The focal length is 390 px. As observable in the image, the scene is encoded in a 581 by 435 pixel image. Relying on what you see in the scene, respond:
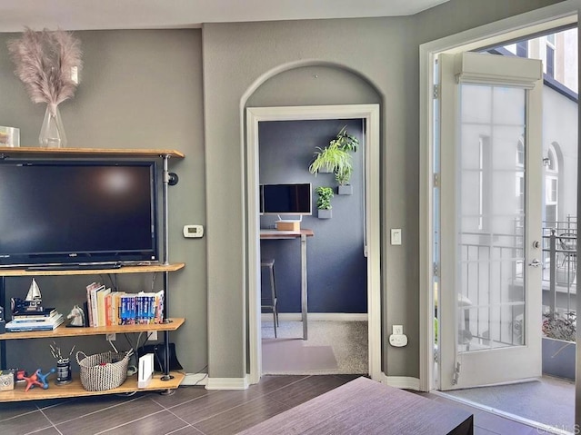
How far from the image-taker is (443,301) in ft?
8.99

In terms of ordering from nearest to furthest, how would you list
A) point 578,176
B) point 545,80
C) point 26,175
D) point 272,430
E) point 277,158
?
point 272,430
point 578,176
point 26,175
point 545,80
point 277,158

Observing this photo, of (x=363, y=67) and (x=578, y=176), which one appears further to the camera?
(x=363, y=67)

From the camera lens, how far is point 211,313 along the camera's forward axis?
2898 mm

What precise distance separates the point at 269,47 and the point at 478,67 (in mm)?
1480

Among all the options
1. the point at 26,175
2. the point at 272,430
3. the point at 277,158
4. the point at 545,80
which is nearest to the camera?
the point at 272,430

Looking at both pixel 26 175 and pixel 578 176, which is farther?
pixel 26 175

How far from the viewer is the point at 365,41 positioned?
2803 mm

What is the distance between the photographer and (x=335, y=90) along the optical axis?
290cm

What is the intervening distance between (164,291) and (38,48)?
1880 millimetres

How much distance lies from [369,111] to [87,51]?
218 centimetres

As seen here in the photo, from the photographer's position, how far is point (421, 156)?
2743 millimetres

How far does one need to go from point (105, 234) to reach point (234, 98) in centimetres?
134

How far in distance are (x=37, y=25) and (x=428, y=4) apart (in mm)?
2743

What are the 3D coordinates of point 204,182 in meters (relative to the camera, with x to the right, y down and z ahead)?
(-0.66, -0.27, 2.98)

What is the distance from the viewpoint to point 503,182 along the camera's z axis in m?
2.85

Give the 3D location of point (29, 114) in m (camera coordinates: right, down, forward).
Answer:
(-1.98, -0.78, 2.93)

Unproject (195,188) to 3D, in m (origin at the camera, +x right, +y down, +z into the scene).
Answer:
(-0.73, -0.22, 2.98)

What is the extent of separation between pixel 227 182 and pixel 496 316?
2.22 metres

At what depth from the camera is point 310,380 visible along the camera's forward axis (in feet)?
9.89

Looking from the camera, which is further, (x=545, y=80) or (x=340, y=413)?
(x=545, y=80)

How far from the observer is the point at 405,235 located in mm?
2821

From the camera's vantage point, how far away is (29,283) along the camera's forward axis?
2.91 metres
